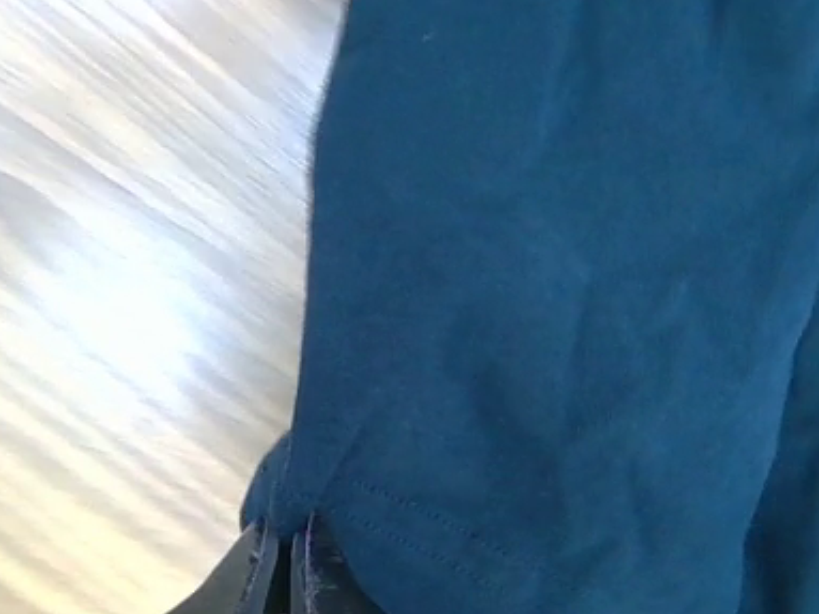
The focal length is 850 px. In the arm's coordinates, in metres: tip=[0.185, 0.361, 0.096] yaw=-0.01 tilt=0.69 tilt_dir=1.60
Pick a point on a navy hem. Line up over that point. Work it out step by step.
Navy hem: pixel (454, 542)
Where the gripper would land: (305, 465)
Gap right in the image: about 0.036 m
Gap up in the image: about -0.021 m
Image right, in the arm's axes = (cos(yaw), sin(yaw)) = (cos(-0.01), sin(-0.01)) = (1.000, -0.010)
Image up, in the arm's axes = (-sin(yaw), cos(yaw)) = (0.010, 1.000)
Move = gap right * image right + gap up * image up = 0.036 * (1.000, -0.010) + (-0.021) * (0.010, 1.000) = (0.036, -0.021) m
Target = tip + move = (0.185, 0.361) + (0.036, -0.021) = (0.221, 0.340) m
Distance to move = sqrt(0.036^2 + (-0.021)^2) = 0.042 m
Lined up before the move (within 0.02 m)? 0.042 >= 0.02, so no
